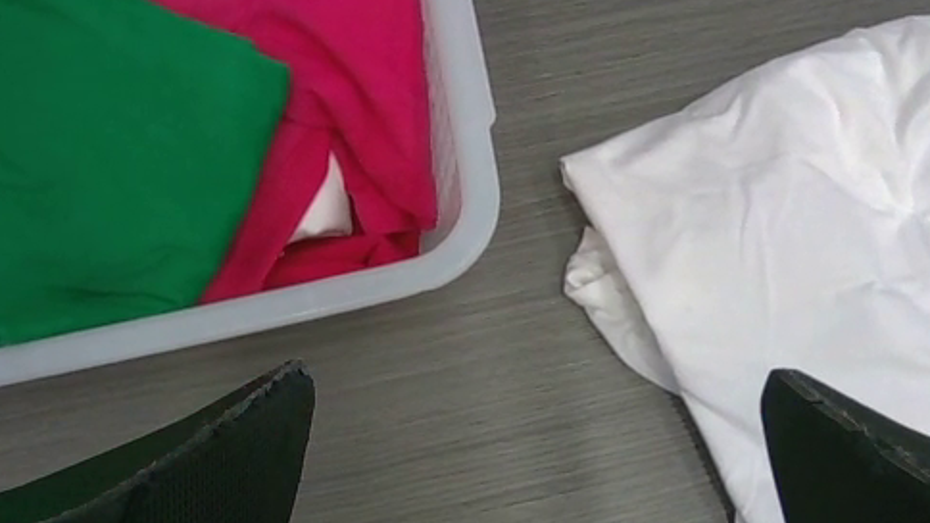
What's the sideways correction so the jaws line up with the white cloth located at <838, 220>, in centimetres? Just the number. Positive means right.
+13.8

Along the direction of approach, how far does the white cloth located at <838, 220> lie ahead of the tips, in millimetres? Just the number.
173

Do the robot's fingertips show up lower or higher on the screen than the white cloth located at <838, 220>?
lower

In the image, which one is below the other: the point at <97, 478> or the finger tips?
the point at <97, 478>

